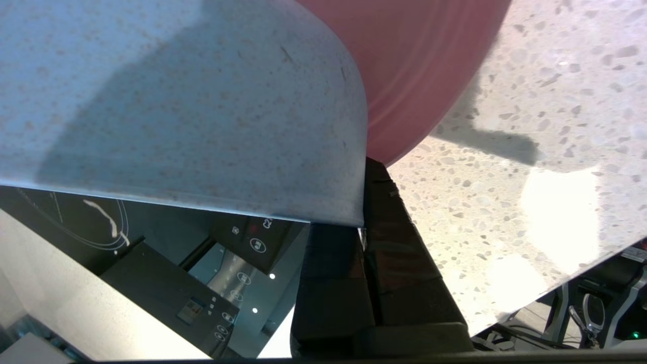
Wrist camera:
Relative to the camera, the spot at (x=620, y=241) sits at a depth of 13.9 centimeters.
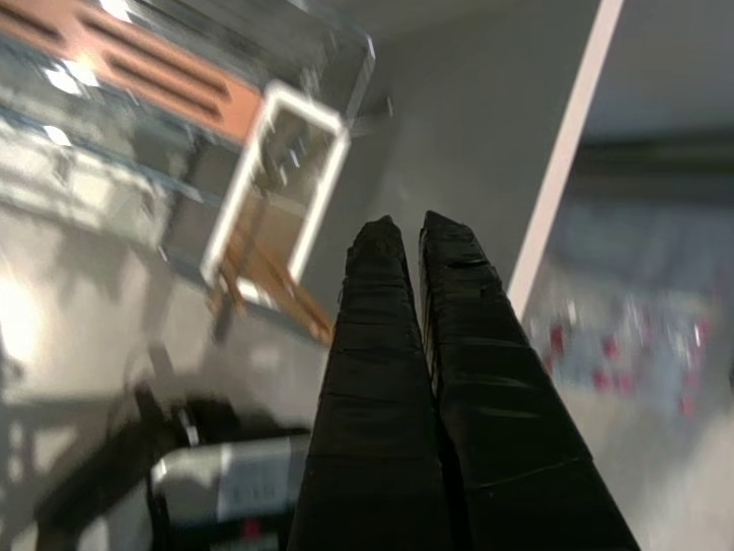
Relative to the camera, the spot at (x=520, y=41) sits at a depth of 43.6 centimeters.
